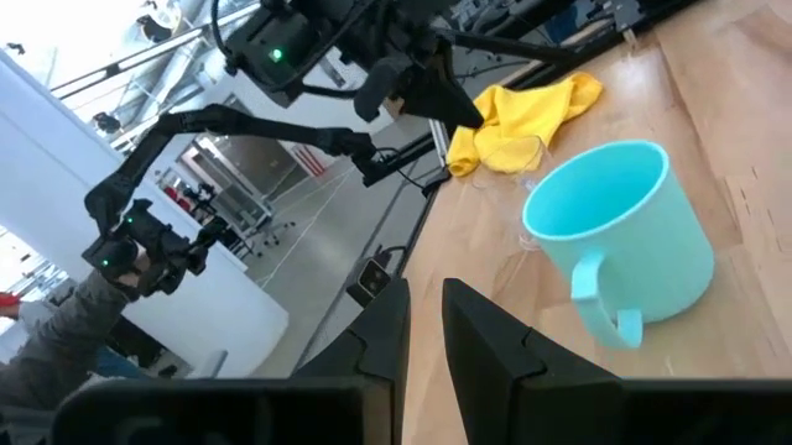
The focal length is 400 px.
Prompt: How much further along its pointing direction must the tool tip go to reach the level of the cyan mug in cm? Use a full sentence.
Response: Depth-wise, along the approach, the cyan mug lies in front of the fingers by 9.9 cm.

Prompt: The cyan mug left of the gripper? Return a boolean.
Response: false

